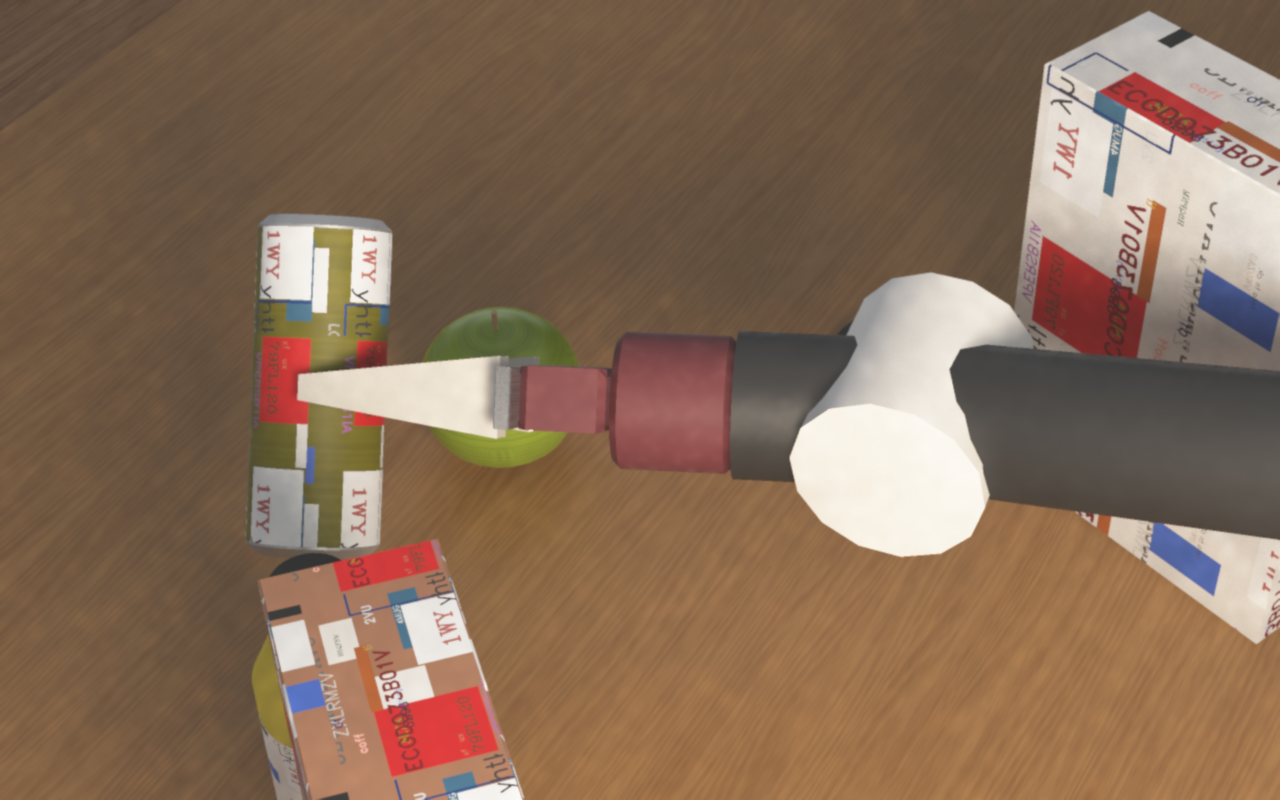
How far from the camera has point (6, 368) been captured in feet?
3.496

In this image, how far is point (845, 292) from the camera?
1.096m

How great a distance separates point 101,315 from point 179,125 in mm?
172

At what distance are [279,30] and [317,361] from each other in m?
0.527

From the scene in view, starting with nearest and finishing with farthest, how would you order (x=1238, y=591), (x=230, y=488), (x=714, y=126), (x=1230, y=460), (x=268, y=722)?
(x=1230, y=460) → (x=268, y=722) → (x=1238, y=591) → (x=230, y=488) → (x=714, y=126)

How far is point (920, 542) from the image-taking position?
0.809 m

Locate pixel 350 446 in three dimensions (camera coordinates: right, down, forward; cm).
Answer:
(-11.3, 1.8, 82.8)

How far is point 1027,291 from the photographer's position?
93.0 cm

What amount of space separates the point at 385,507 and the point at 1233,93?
418mm

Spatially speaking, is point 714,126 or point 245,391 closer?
point 245,391

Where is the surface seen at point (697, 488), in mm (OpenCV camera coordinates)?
(27, 41, 991)

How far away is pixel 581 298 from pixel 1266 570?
1.249ft

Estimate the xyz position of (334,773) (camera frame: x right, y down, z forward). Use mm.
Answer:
(-87, 107, 606)

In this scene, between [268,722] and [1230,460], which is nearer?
[1230,460]

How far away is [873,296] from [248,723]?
0.316 m

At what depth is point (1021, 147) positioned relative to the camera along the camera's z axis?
3.897 feet

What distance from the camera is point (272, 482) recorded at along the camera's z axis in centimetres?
82.7

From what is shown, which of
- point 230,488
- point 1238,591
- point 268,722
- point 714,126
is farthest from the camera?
point 714,126

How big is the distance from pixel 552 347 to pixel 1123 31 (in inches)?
11.34

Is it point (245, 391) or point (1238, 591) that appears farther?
point (245, 391)

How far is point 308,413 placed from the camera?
0.822 meters

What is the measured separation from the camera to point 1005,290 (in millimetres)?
1094

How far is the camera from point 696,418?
2.645 feet
